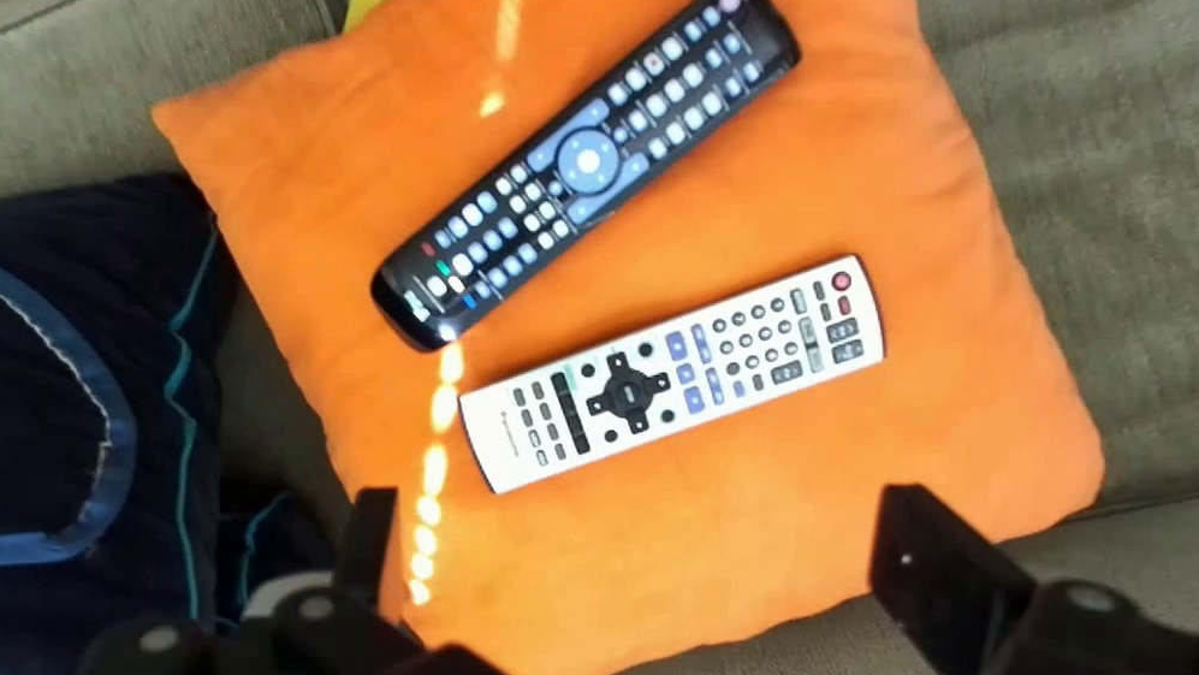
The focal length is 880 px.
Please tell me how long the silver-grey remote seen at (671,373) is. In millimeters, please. 194 mm.
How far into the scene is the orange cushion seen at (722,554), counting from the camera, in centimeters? 42.7 cm.
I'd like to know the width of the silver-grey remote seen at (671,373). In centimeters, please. 5.0 cm.
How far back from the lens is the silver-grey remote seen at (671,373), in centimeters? 40.0 cm.
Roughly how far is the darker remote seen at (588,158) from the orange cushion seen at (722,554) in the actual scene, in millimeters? 198 mm.
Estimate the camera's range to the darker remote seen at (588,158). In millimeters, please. 378 mm.
